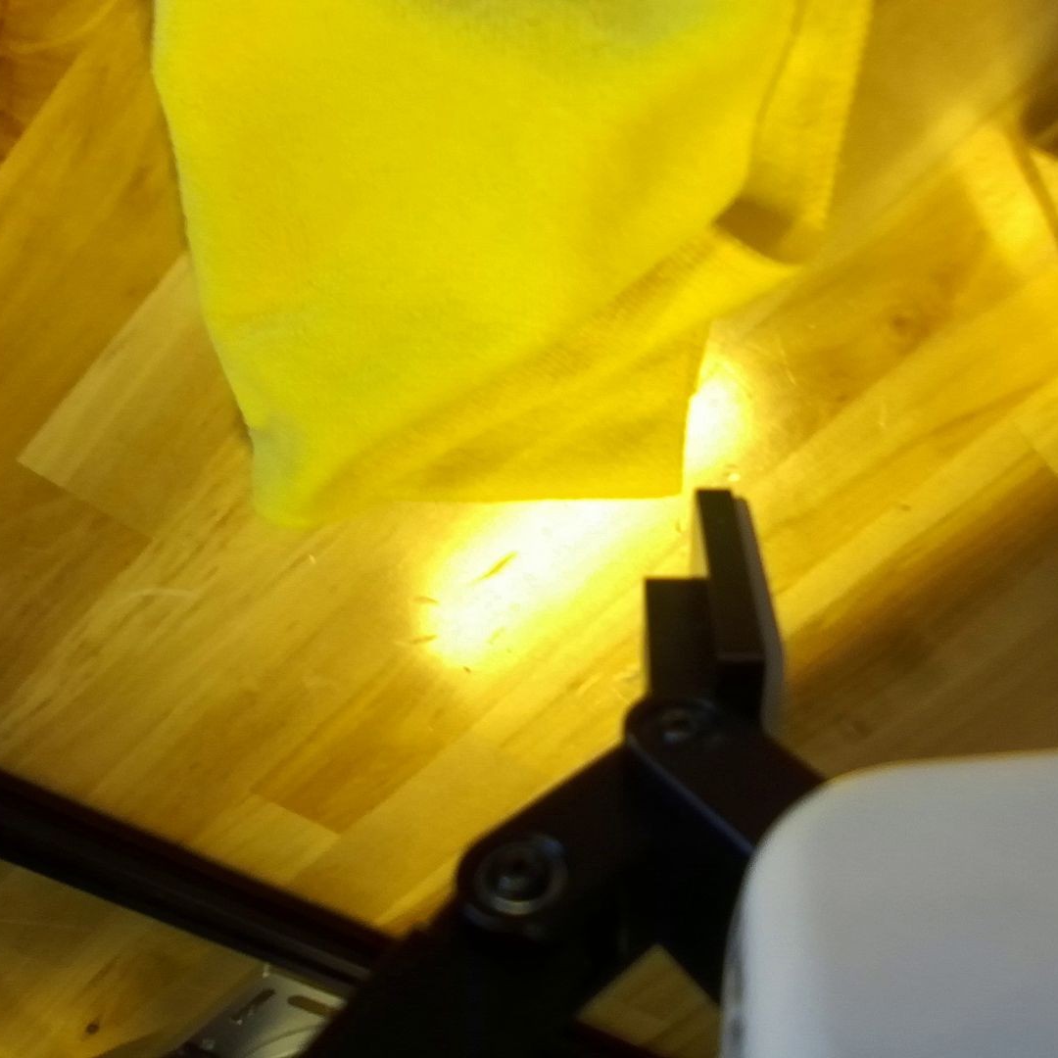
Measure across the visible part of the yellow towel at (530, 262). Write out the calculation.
Real span ≈ 15.7 cm
Endpoints: (194, 262), (797, 262)
Apparent span = 797 − 194 = 603 px
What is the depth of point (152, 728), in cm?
38.5
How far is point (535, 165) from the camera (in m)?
0.23
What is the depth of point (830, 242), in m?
0.32
